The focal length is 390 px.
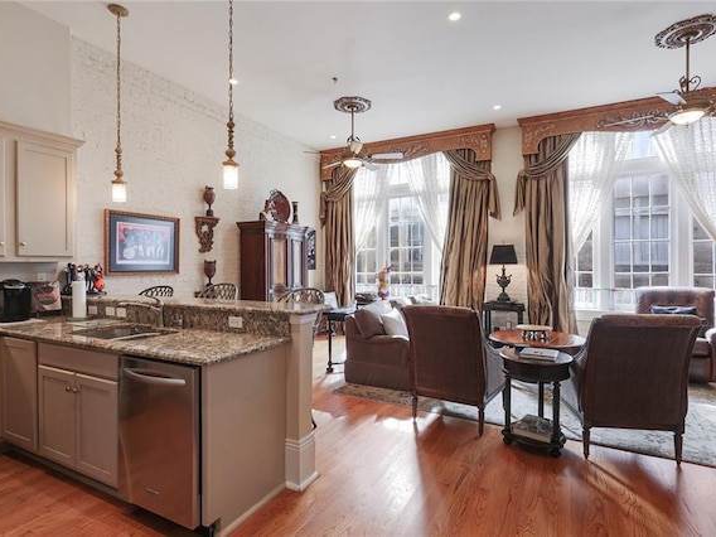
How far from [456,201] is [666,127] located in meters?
2.87

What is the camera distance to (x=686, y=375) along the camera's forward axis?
7.98 feet

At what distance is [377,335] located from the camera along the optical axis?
13.7ft

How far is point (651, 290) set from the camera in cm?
490

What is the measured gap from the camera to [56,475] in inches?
103

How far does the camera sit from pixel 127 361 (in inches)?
83.3

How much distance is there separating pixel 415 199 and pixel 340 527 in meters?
5.65

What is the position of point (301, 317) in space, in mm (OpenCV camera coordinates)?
(-328, 288, 2327)

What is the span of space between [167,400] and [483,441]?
2.24 metres

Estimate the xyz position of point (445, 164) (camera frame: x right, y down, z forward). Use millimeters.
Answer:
(1510, -1779, 6584)

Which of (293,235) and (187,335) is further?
(293,235)

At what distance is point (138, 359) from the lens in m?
2.08

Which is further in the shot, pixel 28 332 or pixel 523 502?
pixel 28 332

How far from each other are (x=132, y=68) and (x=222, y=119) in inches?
48.6

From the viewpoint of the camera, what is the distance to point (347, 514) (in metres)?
2.12

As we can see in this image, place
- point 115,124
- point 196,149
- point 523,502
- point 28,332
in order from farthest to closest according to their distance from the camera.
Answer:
point 196,149 → point 115,124 → point 28,332 → point 523,502

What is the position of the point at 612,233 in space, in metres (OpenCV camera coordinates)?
(3.77, -0.51, 5.58)

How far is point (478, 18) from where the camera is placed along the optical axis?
3431 mm

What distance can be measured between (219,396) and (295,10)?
3.20 m

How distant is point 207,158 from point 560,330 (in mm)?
5476

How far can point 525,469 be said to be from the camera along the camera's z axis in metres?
2.53

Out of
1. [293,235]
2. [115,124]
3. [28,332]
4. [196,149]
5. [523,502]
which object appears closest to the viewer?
[523,502]

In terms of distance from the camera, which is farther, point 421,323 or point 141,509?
point 421,323
